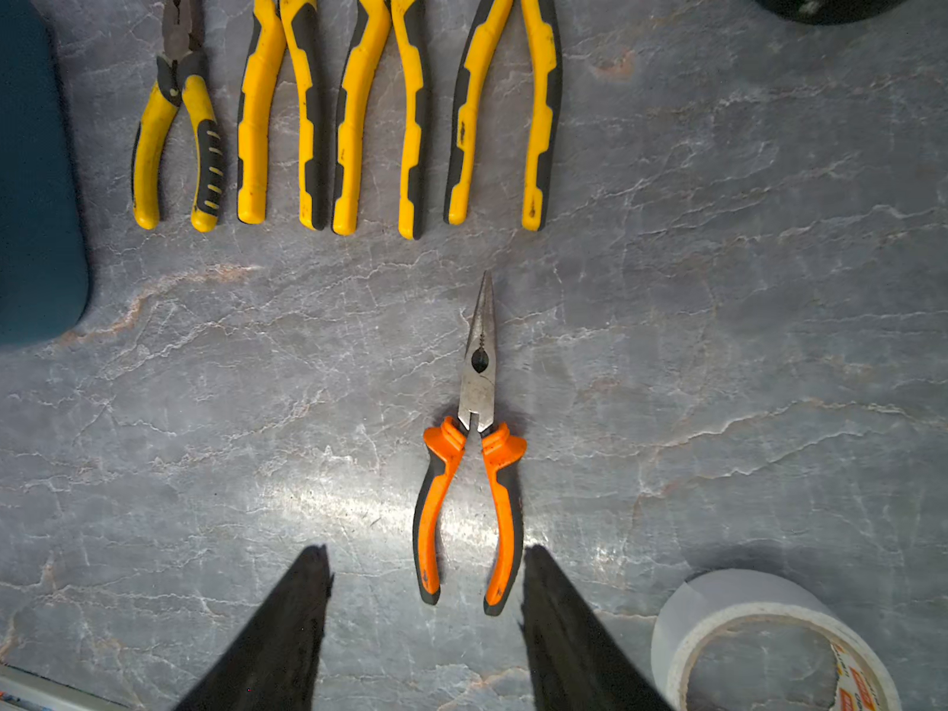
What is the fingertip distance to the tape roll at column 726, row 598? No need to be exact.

7 in

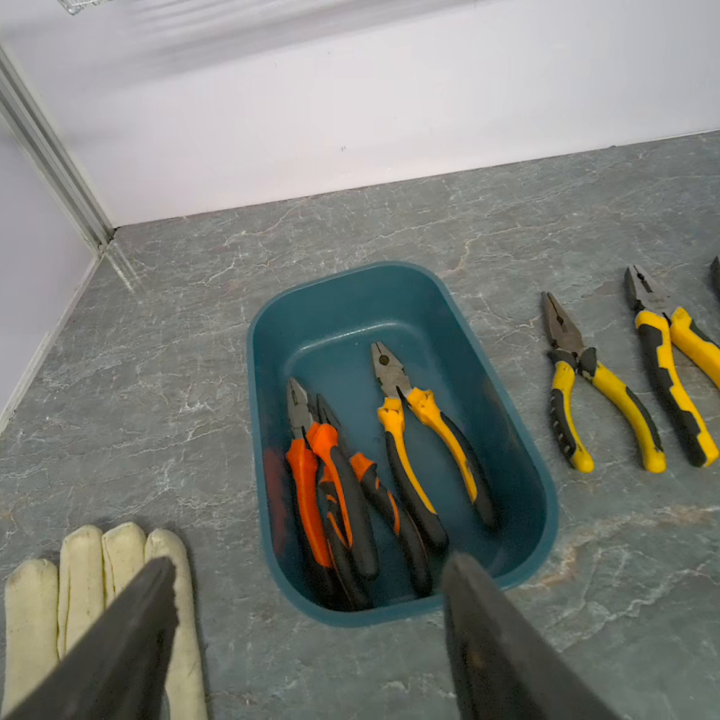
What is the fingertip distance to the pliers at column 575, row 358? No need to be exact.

13 in

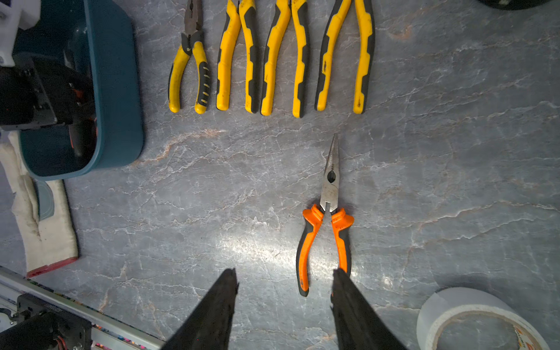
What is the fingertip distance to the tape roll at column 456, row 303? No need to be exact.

7 in

